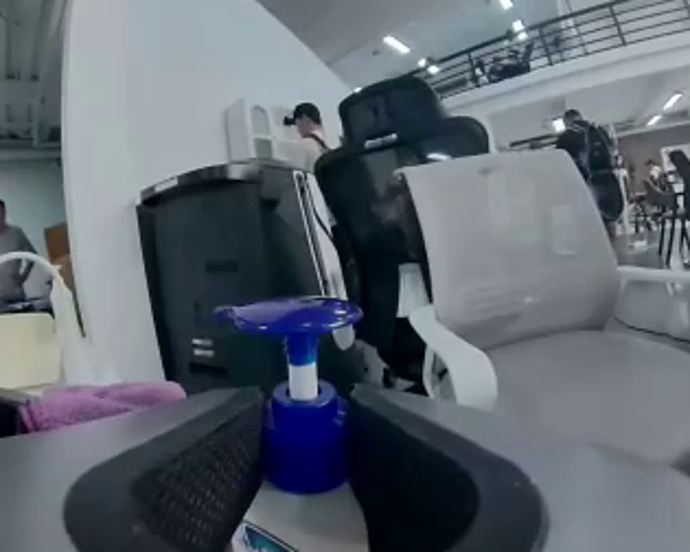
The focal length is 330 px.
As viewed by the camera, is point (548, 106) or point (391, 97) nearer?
point (391, 97)

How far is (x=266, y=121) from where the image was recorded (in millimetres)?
2391

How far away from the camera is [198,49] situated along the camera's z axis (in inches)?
81.90

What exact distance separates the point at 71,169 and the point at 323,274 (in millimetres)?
1010

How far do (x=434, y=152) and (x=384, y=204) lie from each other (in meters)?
0.20

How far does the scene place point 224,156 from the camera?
2.33 m

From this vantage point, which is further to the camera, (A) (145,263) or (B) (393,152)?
(A) (145,263)

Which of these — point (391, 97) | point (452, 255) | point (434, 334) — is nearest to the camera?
point (434, 334)

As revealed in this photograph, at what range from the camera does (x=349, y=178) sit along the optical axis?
0.93 m

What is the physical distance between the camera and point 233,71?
2.35 meters

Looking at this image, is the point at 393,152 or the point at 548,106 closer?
the point at 393,152

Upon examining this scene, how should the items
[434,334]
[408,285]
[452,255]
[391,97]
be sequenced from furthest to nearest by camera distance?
[408,285] → [391,97] → [452,255] → [434,334]

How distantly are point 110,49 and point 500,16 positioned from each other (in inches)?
275.80

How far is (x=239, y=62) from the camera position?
2.41 metres

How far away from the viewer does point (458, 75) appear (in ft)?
17.31

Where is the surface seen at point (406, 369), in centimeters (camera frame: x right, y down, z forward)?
(18.9, 28.7, 102.0)

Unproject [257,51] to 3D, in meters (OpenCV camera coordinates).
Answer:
(-0.777, -2.064, 2.550)

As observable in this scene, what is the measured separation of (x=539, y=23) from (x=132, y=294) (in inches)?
264.62

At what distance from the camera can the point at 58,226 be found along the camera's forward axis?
145.8cm

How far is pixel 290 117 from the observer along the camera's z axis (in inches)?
101.71

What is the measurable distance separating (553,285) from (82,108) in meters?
1.55

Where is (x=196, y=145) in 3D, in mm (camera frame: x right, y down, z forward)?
(-1076, -935, 2123)

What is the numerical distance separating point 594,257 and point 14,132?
4.83m
